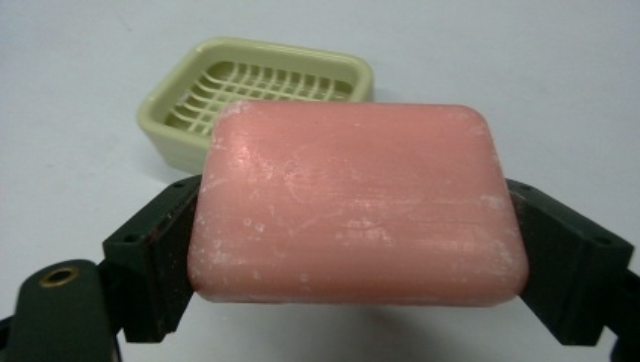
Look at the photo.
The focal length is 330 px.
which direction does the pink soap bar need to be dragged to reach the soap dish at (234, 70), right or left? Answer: left
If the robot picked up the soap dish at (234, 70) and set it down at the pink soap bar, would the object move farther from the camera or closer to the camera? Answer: closer
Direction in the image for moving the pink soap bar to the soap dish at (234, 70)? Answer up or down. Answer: up
